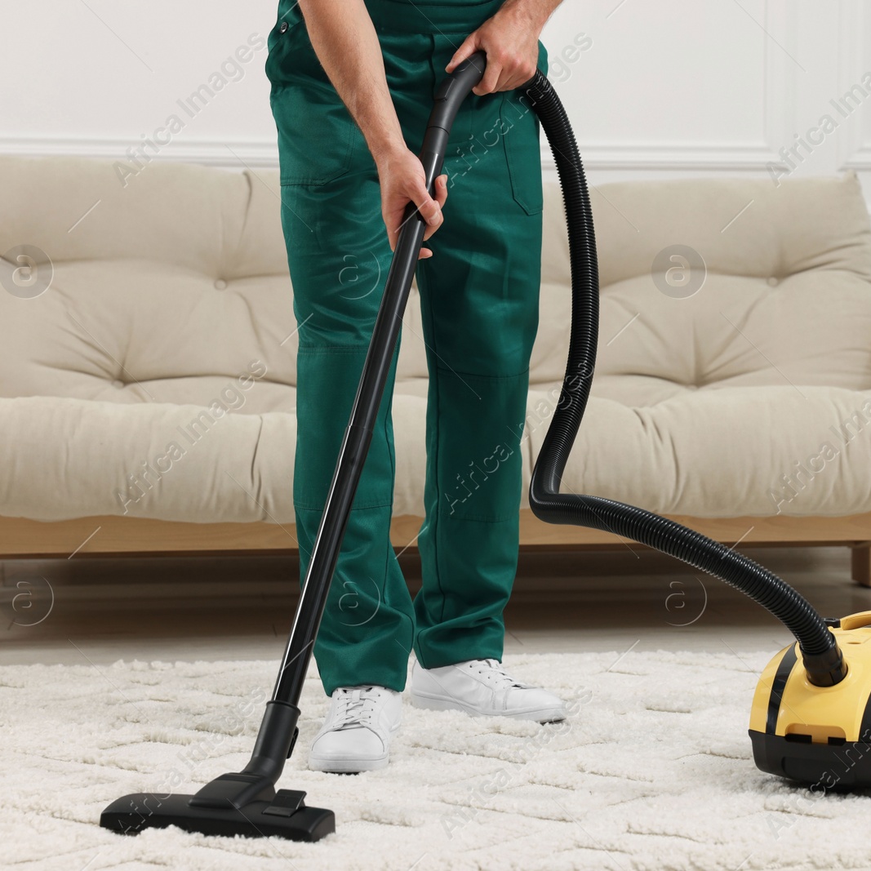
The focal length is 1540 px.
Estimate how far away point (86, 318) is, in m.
3.205
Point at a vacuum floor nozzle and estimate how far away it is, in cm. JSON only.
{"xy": [219, 818], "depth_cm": 168.5}
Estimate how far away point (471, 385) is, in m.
2.211
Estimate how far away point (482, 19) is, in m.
2.136
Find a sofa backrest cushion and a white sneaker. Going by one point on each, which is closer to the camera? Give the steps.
Sofa backrest cushion: at (233, 300), depth ≈ 332.4 cm
White sneaker: at (482, 692), depth ≈ 218.8 cm
Comparison: 218.8 < 332.4
Closer: white sneaker
